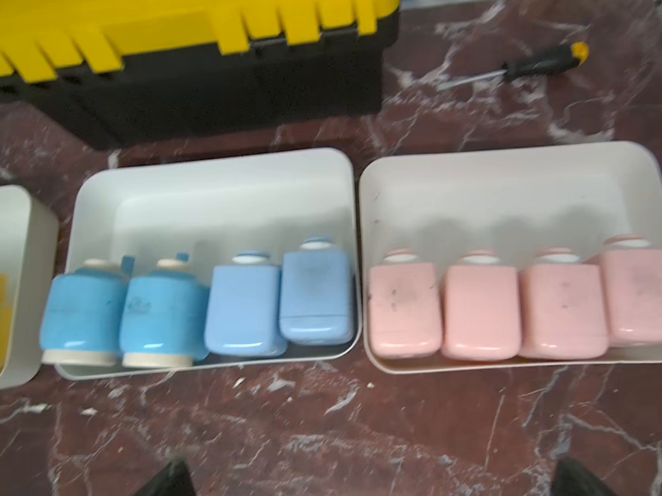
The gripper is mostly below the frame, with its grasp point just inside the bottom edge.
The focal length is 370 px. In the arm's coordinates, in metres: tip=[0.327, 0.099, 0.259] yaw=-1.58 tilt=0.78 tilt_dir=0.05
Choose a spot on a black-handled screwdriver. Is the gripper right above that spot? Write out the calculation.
Black-handled screwdriver: pixel (566, 56)
Going straight down, the gripper lands at: (388, 421)
Offset right in the image: about 0.194 m
Offset up in the image: about 0.346 m
Image right, in the arm's axes = (cos(yaw), sin(yaw)) = (cos(-1.58), sin(-1.58)) = (-0.009, -1.000)
Image up, in the arm's axes = (-sin(yaw), cos(yaw)) = (1.000, -0.009)
Move = offset right * image right + offset up * image up = 0.194 * (-0.009, -1.000) + 0.346 * (1.000, -0.009) = (0.344, -0.197) m
New position = tip + move = (0.327, 0.099) + (0.344, -0.197) = (0.671, -0.098) m
Distance to move = sqrt(0.344^2 + (-0.197)^2) = 0.396 m
Lined up (within 0.02 m)? 0.396 >= 0.02, so no
